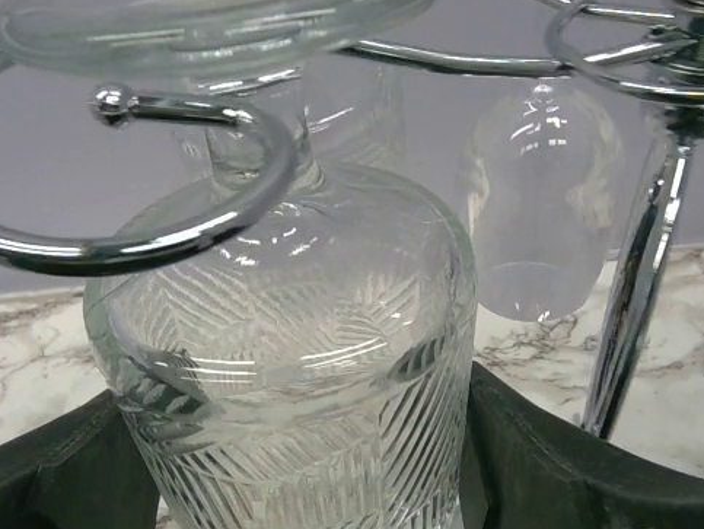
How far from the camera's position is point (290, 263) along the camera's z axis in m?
0.102

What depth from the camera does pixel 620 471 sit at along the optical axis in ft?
0.251

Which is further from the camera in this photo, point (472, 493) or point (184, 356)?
point (472, 493)

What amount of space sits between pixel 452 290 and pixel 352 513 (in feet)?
0.153

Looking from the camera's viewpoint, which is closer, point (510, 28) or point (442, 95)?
point (510, 28)

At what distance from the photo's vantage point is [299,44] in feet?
0.305

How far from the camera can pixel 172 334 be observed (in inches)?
3.86

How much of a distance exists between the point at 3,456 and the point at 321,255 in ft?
0.197

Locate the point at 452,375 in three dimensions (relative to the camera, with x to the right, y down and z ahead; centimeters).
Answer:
(1.9, 2.1, 10.8)

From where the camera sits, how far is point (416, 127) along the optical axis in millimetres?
474

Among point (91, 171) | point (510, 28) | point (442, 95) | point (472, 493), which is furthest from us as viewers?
point (91, 171)

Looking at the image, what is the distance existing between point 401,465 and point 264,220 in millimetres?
52

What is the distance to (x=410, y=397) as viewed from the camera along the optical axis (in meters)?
0.099

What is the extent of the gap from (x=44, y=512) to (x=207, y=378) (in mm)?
30

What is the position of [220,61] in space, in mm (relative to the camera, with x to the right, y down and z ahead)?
(-20, -31, 90)

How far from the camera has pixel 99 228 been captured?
1.829ft

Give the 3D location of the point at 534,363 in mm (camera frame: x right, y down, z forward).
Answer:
(143, 78, 446)

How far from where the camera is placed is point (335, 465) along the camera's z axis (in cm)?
10.0

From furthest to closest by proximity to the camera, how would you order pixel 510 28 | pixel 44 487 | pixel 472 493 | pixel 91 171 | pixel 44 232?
pixel 44 232 → pixel 91 171 → pixel 510 28 → pixel 472 493 → pixel 44 487

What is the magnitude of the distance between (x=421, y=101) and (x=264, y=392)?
40.3cm

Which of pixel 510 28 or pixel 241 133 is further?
pixel 510 28

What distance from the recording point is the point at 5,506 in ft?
0.228

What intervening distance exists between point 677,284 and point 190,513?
49.0 centimetres
